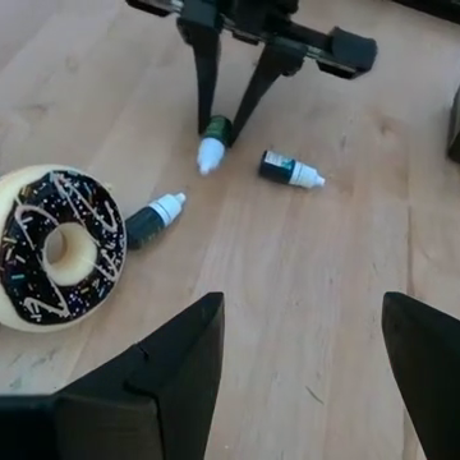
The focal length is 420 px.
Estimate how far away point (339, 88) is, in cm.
38.0
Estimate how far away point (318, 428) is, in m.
0.23
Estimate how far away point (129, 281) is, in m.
0.25
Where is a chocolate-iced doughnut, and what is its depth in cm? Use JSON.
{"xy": [37, 293], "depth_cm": 18.8}
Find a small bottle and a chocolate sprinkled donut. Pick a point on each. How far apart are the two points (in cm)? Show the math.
Small bottle: at (281, 170), depth ≈ 29.6 cm
Chocolate sprinkled donut: at (63, 198), depth ≈ 19.6 cm
Gap across the image ≈ 11.2 cm
Depth gap = 29.6 - 19.6 = 10.0 cm
Straight-line distance = sqrt(gap across the image^2 + depth gap^2) = sqrt(11.2^2 + 10.0^2) = 15.0 cm
